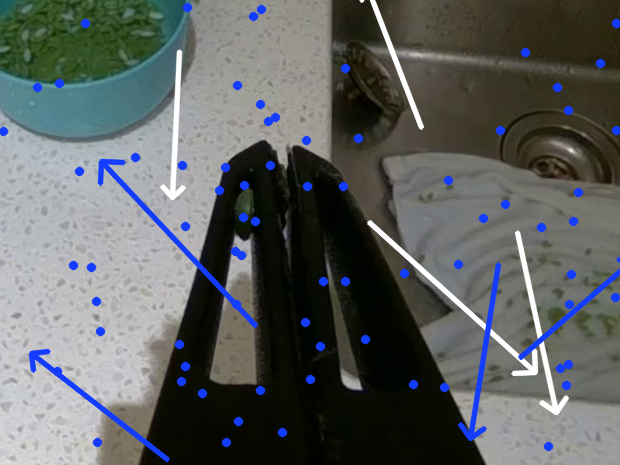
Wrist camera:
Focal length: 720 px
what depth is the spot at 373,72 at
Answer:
58.4 centimetres from the camera.
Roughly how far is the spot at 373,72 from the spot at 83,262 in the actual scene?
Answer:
roughly 35.6 centimetres
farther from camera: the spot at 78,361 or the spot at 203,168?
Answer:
The spot at 203,168 is the more distant one.
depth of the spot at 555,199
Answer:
Around 55.1 centimetres.
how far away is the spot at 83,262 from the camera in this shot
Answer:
It's roughly 29.2 centimetres from the lens.
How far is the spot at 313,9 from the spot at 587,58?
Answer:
Around 33.1 centimetres, point to point.
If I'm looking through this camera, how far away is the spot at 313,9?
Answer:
Close to 37.8 centimetres.
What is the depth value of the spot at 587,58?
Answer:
Somewhere near 61.9 centimetres.
